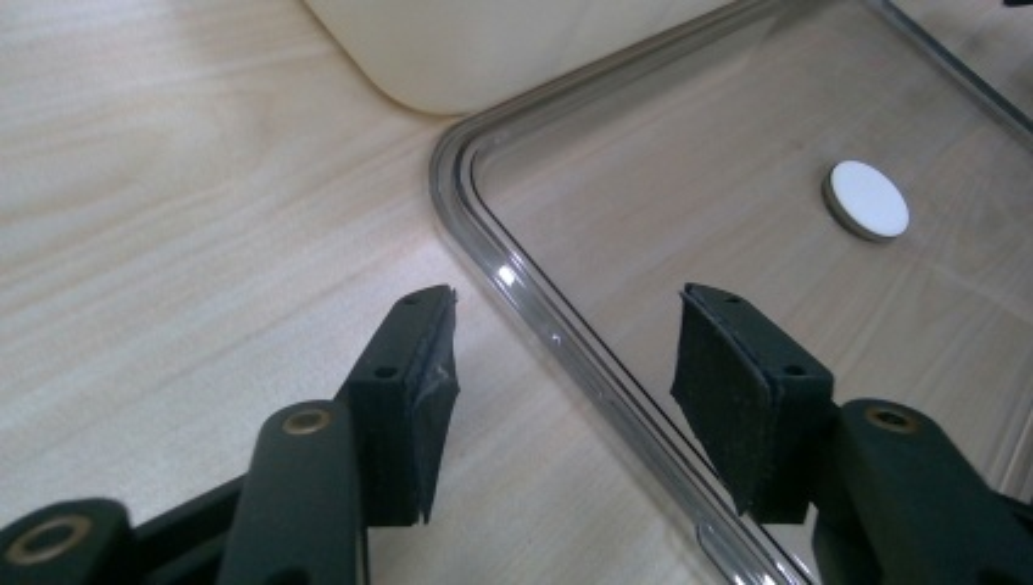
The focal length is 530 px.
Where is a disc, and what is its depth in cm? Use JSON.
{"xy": [868, 198], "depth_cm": 21.0}
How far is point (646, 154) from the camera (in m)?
0.190
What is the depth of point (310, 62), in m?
0.164
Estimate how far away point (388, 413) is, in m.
0.071
